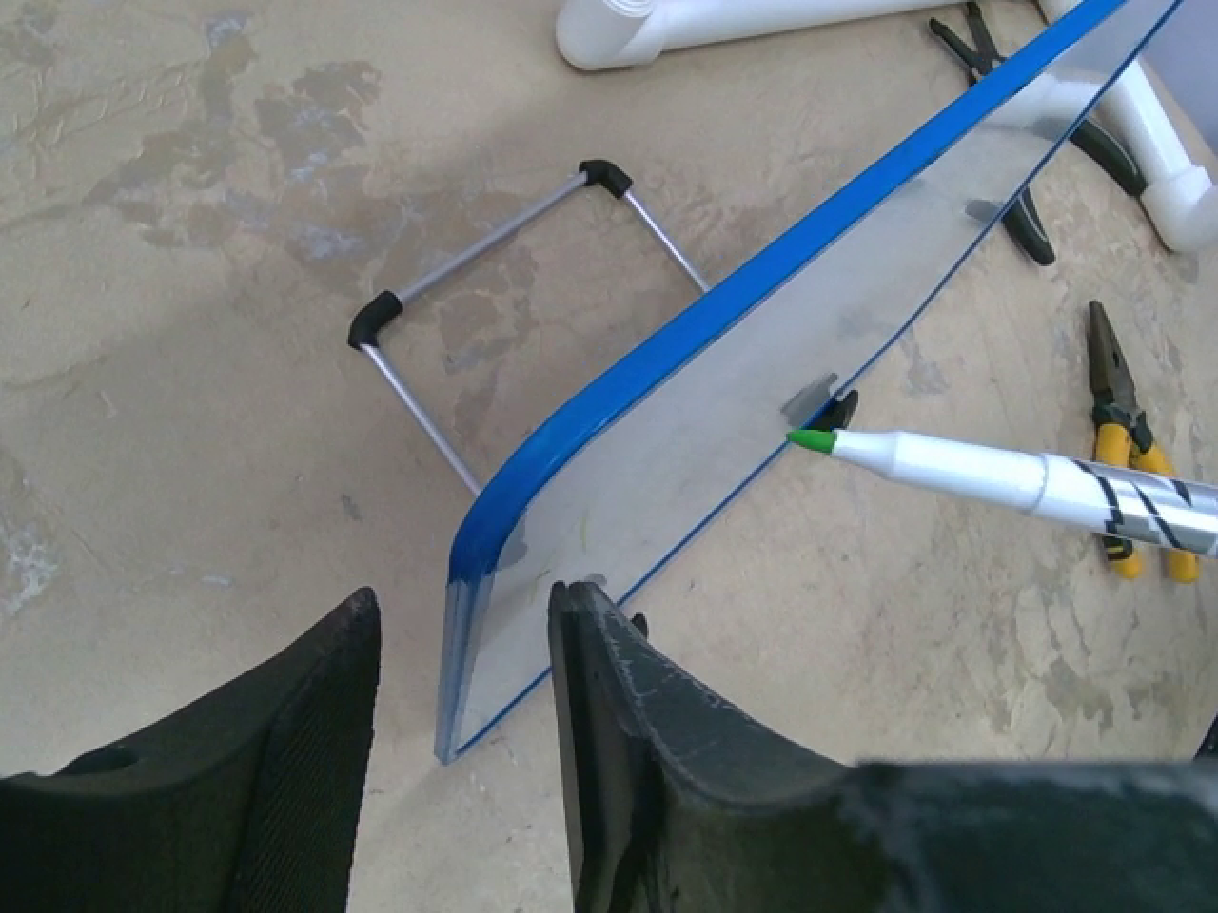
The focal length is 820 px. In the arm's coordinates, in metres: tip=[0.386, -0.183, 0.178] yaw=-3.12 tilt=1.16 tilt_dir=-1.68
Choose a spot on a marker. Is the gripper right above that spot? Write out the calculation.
Marker: pixel (1196, 518)
Where the gripper would land: (365, 654)
Error right in the image ≈ 0.084 m
Error up in the image ≈ 0.005 m
Image right, in the arm's axes = (cos(yaw), sin(yaw)) = (cos(-3.12), sin(-3.12)) = (-1.000, -0.022)
Image up, in the arm's axes = (-sin(yaw), cos(yaw)) = (0.022, -1.000)
Move = error right × image right + error up × image up = 0.084 × (-1.000, -0.022) + 0.005 × (0.022, -1.000) = (-0.084, -0.007) m
Target = tip + move = (0.386, -0.183) + (-0.084, -0.007) = (0.302, -0.190) m
Length of the move = √((-0.084)² + (-0.007)²) = 0.084 m
Lined up (within 0.02 m)? 0.084 ≥ 0.02, so no
